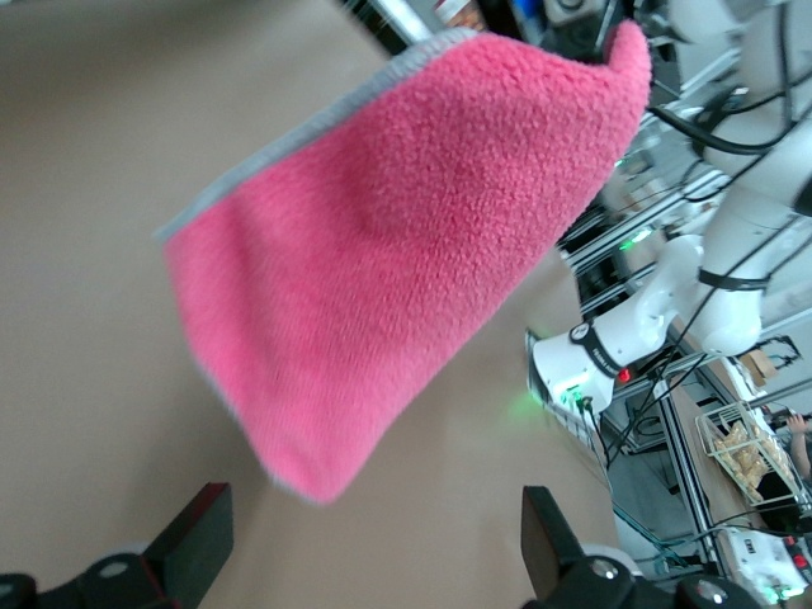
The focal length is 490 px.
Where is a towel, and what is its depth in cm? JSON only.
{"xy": [345, 259], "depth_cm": 21.0}
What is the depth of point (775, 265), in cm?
72.5
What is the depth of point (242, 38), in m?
0.877
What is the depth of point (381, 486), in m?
0.579
